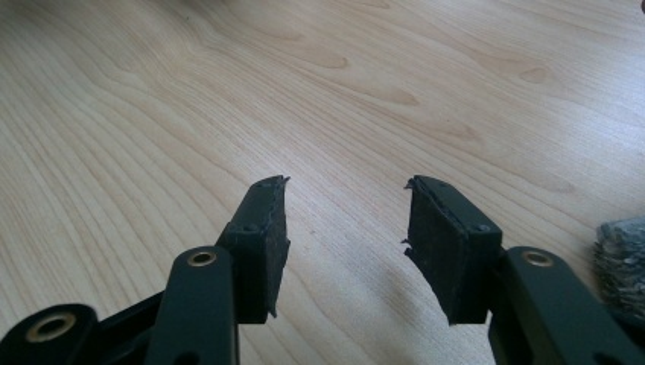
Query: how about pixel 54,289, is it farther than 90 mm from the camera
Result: yep
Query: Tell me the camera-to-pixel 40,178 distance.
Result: around 177 mm
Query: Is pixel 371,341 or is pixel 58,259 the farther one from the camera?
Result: pixel 58,259
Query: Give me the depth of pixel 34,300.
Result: around 142 mm
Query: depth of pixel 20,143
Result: around 192 mm
